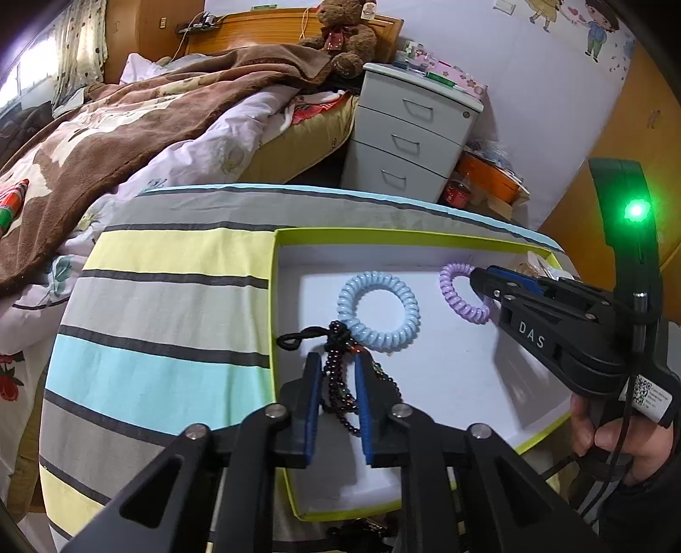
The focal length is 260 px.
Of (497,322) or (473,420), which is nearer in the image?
(473,420)

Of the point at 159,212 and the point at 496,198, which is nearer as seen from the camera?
the point at 159,212

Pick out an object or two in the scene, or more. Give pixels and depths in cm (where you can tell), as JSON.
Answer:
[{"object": "striped cloth", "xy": [170, 306], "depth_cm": 14.2}, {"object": "light-blue coil hair tie", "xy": [383, 340]}, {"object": "dark beaded bracelet", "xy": [336, 379]}, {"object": "purple coil hair tie", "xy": [451, 294]}]

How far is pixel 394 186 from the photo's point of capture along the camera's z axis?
3.015 feet

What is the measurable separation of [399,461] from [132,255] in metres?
0.216

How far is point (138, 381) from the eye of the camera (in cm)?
11.2

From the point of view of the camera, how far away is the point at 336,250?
0.168 m

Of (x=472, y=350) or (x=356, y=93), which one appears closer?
(x=472, y=350)

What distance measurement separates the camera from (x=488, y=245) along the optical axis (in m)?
0.192

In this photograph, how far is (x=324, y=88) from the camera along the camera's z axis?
72.9 cm

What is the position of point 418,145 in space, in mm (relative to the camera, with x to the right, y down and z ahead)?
(276, -498, 757)

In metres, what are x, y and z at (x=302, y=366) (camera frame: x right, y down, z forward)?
(-0.018, 0.040, 0.136)

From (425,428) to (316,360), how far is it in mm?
54

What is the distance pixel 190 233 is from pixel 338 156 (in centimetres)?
92.8

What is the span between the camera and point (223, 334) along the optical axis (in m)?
0.140

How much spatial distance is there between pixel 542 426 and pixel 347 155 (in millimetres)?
993

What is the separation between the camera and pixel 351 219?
0.703 ft

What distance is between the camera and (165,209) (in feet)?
0.617
